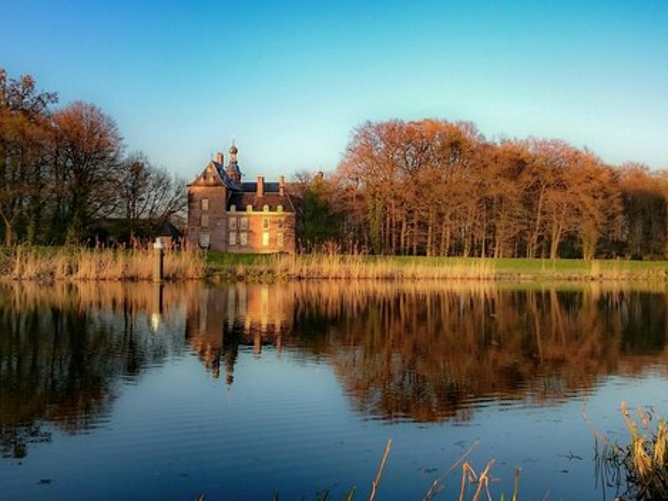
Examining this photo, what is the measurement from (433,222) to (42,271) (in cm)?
2489

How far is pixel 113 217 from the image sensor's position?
48233mm

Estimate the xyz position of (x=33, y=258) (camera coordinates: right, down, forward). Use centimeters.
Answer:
(-1072, 28, 2690)

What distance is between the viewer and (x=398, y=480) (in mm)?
5603

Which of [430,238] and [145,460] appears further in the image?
[430,238]

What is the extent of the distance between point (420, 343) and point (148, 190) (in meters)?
44.8

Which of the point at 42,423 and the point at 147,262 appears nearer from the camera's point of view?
the point at 42,423

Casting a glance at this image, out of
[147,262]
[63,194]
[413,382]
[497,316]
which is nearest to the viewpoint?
[413,382]

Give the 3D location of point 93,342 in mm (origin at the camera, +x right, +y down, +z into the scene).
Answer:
(-3972, 1520, 12393)

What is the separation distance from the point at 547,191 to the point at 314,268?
819 inches

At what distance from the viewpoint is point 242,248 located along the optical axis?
6764 cm

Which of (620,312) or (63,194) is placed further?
(63,194)

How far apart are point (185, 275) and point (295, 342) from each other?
15747 millimetres

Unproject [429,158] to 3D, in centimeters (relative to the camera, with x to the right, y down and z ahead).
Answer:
(568, -547, 4355)

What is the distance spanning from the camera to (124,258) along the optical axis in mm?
27050

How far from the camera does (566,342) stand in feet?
45.0

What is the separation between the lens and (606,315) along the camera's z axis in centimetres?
1922

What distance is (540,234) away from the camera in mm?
48109

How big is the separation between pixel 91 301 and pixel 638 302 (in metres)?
16.9

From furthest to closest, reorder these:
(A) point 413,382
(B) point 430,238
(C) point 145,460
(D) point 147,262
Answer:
(B) point 430,238
(D) point 147,262
(A) point 413,382
(C) point 145,460

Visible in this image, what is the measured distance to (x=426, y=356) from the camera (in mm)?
11666

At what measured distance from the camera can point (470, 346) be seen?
1275cm

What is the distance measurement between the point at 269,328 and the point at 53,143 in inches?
1040
